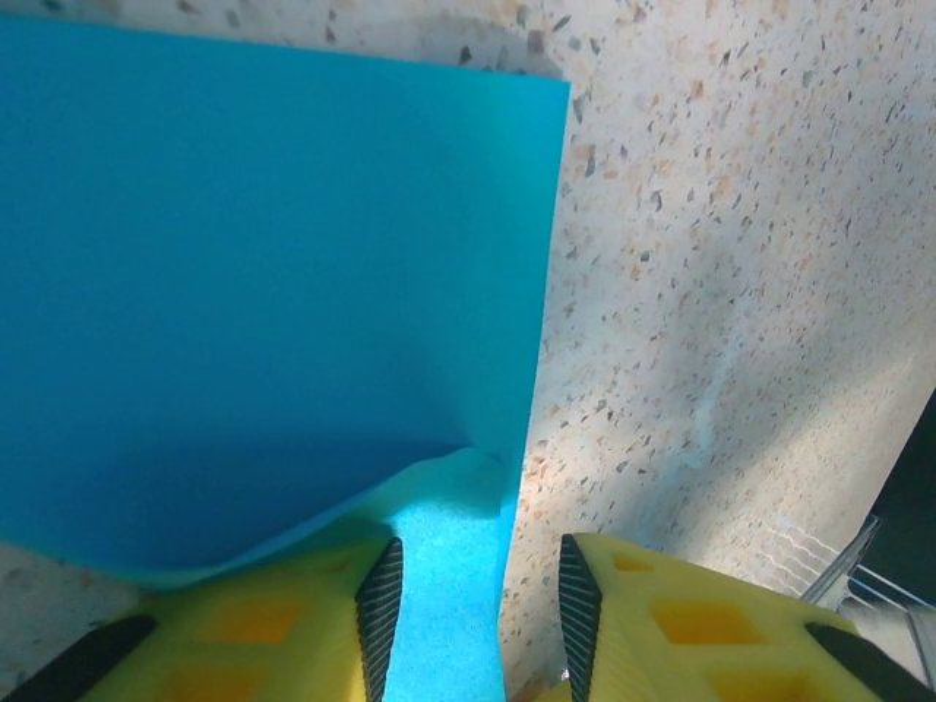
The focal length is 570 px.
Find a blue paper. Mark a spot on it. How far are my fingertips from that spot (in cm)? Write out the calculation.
Where the fingertips would meet: at (475, 559), depth ≈ 9.3 cm
Blue paper: at (274, 252), depth ≈ 5.9 cm
Ahead = object depth − fingertip depth = 5.9 − 9.3 = -3.4 cm
Right of the fingertips ≈ -2.1 cm
Down from the fingertips ≈ -4.4 cm
Distance = √(ahead² + right² + down²) = √((-3.4)² + (-2.1)² + (-4.4)²) = 5.9 cm
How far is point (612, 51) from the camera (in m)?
0.082
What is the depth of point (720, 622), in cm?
6.6
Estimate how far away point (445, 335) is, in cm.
7.8
